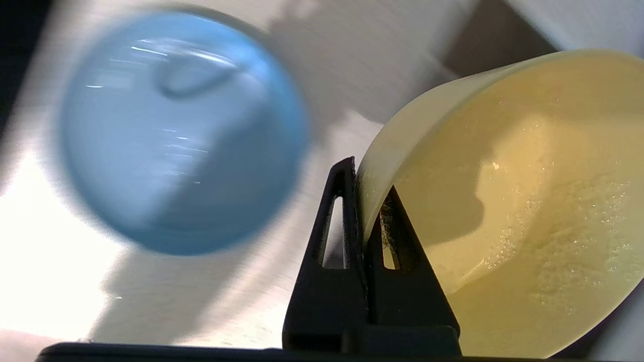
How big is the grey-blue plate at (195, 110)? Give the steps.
True size ≈ 20.4 cm
Opposite edges: (122, 234), (241, 33)
Size in the image = sqrt((241 - 122)^2 + (234 - 33)^2) = 234 px
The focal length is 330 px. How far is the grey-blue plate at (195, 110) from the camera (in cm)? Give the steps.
Distance = focal length * true size / size in the image = 330 * 20.4 / 234 = 28.8 cm
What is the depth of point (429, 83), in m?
0.343
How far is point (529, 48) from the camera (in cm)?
37.0
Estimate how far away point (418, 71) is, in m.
0.337
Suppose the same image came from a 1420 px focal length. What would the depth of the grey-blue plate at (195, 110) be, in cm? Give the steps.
Distance = focal length * true size / size in the image = 1420 * 20.4 / 234 = 123.8 cm
